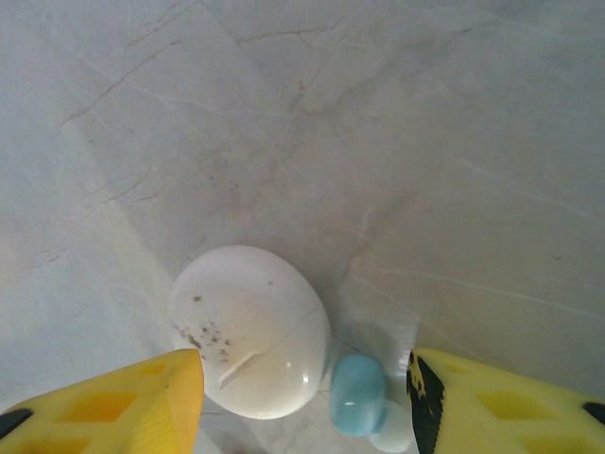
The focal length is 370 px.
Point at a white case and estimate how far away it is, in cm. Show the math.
Pixel: (250, 326)
Endpoints: (204, 255), (302, 406)
Size in the image = √((302 − 204)² + (406 − 255)²) = 180 px
Physical size ≈ 4.7 cm
Depth = focal length × physical size ÷ size in the image = 370 × 4.7 ÷ 180 = 9.7 cm
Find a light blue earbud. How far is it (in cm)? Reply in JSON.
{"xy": [358, 392], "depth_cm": 9.7}
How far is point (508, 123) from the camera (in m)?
0.07
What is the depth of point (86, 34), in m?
0.12
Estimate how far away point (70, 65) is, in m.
0.12
